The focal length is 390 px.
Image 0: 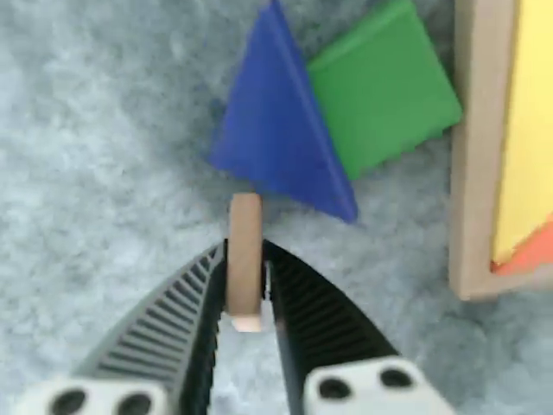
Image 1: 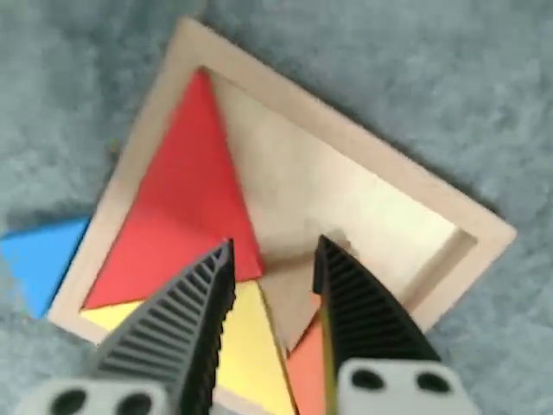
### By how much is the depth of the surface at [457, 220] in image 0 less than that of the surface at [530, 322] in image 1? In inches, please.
0.8 inches.

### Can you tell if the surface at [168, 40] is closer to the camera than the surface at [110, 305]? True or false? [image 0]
True.

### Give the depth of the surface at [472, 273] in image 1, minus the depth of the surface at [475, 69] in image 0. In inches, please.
1.2 inches.

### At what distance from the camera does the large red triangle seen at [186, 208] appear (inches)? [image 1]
4.9 inches.

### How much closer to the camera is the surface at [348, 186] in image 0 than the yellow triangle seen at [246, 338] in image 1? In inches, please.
1.2 inches.

